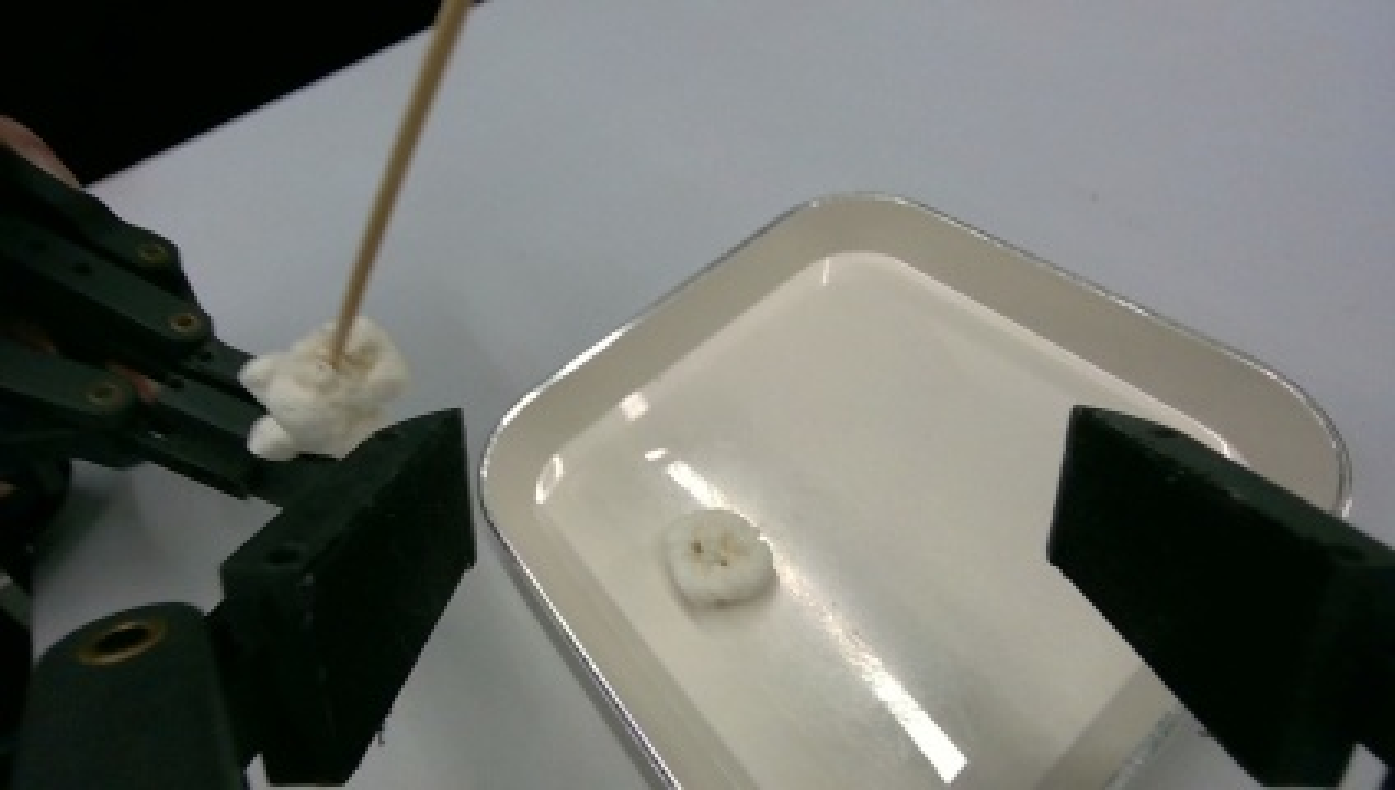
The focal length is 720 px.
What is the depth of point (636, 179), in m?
0.29
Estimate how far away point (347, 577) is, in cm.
6.4
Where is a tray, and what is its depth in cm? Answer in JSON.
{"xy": [1054, 288], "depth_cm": 18.6}
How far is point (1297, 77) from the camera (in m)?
0.24
